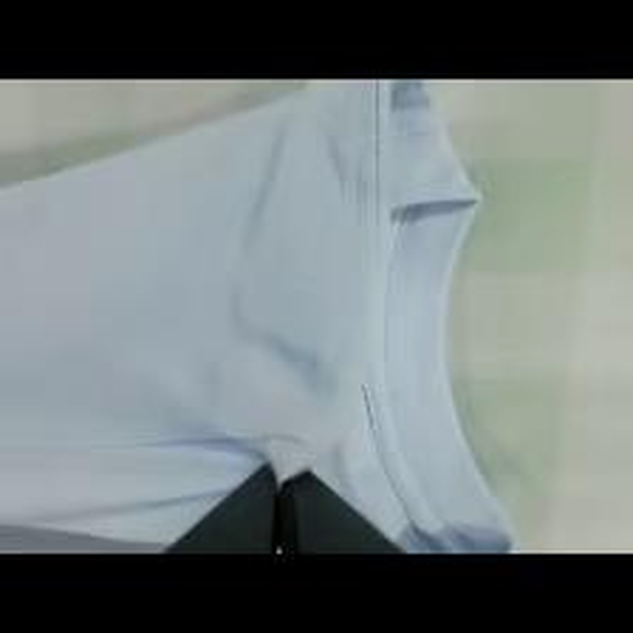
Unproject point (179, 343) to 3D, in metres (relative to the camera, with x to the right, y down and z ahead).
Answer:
(-0.037, -0.003, 0.251)

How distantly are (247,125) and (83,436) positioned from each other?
5.45 inches

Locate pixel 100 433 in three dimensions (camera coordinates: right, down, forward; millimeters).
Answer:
(-71, 33, 264)

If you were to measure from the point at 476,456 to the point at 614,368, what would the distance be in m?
0.06

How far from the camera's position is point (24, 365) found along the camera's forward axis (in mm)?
257

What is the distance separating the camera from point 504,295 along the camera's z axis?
241 mm

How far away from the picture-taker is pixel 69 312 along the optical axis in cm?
25.0

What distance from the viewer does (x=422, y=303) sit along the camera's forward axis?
0.24m

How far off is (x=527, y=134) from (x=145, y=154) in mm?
136

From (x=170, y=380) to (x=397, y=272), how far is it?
96mm

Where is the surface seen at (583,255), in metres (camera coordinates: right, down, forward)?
(0.111, -0.035, 0.233)

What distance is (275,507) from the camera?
0.17 m

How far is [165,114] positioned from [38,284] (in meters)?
0.08

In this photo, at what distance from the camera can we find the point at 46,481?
0.27 metres

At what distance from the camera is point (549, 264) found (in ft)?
0.77

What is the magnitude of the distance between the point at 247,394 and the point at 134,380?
0.147 feet

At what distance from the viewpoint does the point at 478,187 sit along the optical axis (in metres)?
0.23

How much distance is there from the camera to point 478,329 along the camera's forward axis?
0.24 meters
